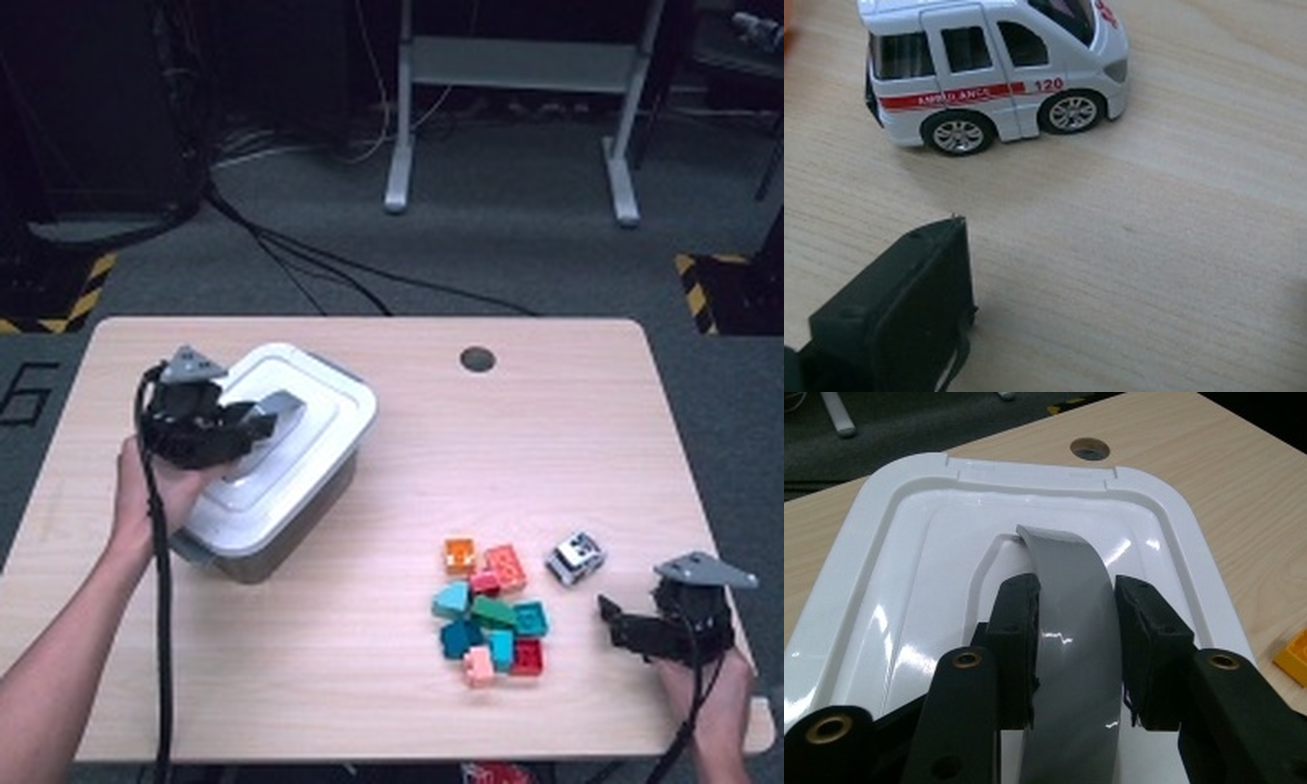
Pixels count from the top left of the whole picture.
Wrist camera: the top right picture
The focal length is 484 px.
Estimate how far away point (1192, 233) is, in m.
0.112
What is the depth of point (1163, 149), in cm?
12.4
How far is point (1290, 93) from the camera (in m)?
0.133
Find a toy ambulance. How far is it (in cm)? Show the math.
Position in the image: (991, 41)
Endpoints: (869, 52), (1128, 52)
Span in the image = 1128 - 869 = 259 px
Actual span ≈ 5.7 cm
Distance from the camera = focal length × actual span / span in the image = 484 × 5.7 / 259 = 10.7 cm
